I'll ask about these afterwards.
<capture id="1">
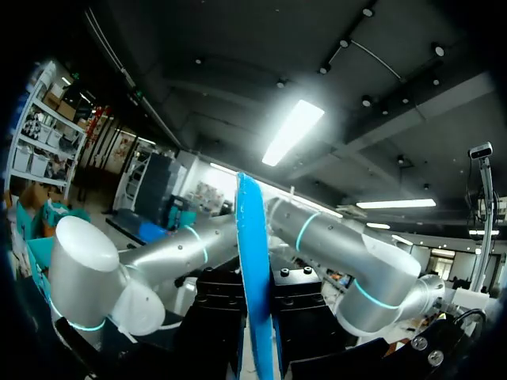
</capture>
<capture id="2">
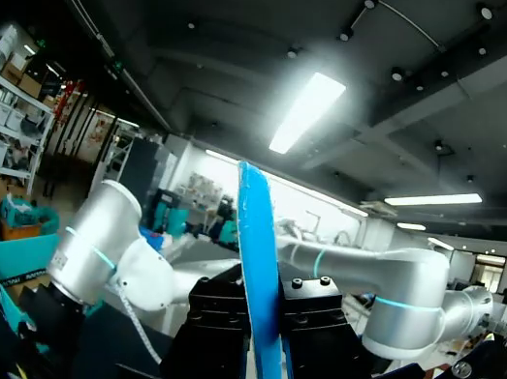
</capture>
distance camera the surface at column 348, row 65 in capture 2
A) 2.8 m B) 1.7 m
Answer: B
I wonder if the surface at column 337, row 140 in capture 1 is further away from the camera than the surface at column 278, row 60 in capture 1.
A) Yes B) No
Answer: A
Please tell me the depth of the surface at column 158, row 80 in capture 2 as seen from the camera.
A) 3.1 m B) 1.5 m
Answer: A
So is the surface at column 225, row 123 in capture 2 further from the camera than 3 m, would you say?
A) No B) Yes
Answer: B
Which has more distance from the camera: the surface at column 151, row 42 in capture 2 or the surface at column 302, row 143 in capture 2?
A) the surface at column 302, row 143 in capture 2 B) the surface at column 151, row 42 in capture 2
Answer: A
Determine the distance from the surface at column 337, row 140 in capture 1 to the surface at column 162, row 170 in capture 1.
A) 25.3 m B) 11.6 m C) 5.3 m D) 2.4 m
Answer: D
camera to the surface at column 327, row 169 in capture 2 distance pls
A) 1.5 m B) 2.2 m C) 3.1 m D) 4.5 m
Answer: D
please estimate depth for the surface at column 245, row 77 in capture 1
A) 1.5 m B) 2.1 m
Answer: B
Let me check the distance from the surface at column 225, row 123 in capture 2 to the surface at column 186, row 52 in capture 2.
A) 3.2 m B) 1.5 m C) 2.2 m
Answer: C
